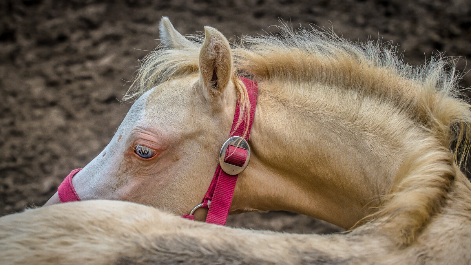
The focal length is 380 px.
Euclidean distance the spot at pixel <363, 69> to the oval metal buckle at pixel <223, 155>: 8.8 in
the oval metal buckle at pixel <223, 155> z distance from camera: 19.9 in
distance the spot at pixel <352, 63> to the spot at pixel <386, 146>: 4.8 in
